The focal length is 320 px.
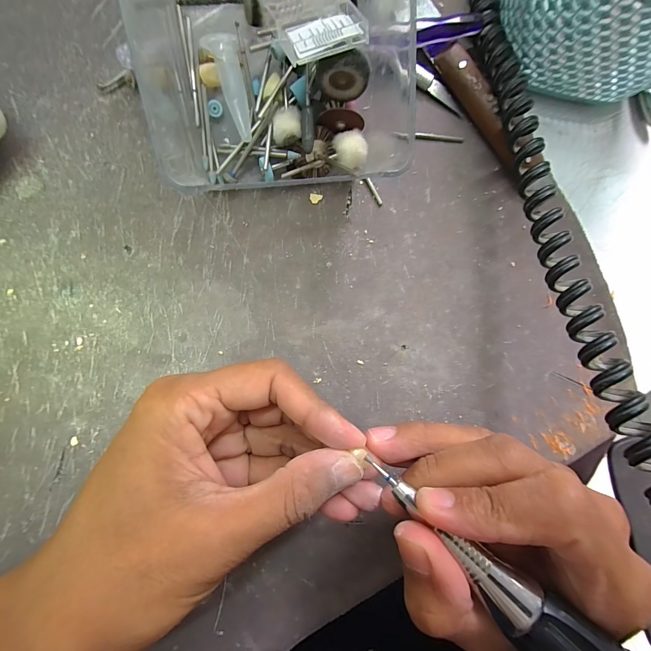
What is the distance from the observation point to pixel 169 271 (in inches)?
6.57

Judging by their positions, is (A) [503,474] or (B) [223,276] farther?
(B) [223,276]

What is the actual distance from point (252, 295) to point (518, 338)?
0.16 meters

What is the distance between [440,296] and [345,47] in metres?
0.13

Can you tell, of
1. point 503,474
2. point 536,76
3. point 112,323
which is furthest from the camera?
point 536,76

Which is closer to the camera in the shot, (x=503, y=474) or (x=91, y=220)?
(x=503, y=474)

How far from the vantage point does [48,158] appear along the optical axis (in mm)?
160

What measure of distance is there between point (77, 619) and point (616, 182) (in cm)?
34.0

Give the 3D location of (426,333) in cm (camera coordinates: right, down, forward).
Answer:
(5.9, 0.5, 18.6)

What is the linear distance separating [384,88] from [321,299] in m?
0.13

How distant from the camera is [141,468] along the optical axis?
10.8 cm

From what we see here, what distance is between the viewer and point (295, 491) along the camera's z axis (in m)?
0.11

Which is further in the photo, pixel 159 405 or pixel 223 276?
pixel 223 276

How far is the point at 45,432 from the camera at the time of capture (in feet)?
0.51

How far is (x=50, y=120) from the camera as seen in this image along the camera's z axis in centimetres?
16.1

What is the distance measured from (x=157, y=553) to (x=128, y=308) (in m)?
0.11

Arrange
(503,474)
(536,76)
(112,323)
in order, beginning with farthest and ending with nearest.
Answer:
(536,76) → (112,323) → (503,474)

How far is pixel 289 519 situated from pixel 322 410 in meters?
0.04

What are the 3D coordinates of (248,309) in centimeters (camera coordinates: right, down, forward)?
(-4.1, -0.9, 17.2)

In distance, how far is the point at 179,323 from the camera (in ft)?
0.55

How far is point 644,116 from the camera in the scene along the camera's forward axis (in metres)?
0.21

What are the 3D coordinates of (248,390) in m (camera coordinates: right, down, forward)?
(-0.030, 0.025, 0.124)

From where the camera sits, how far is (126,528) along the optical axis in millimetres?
100
